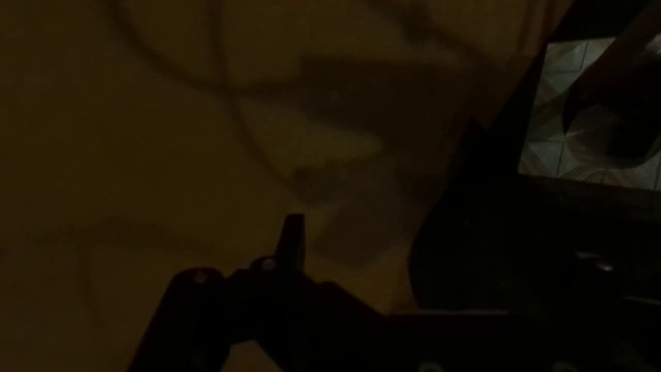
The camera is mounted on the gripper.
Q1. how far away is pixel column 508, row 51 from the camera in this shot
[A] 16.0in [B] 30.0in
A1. [A]

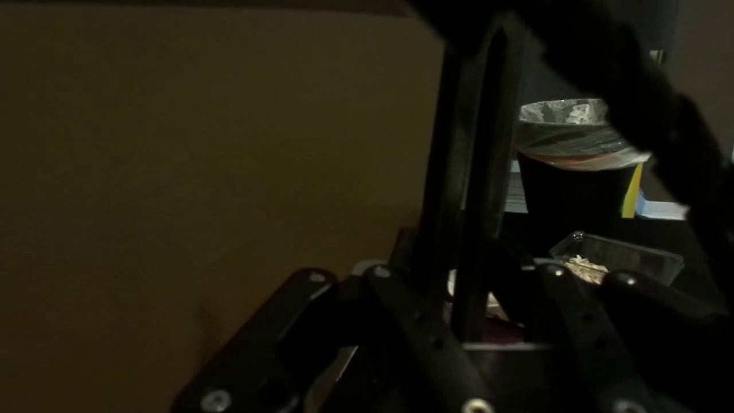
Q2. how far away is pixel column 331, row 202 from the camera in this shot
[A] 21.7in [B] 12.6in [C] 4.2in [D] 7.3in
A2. [A]

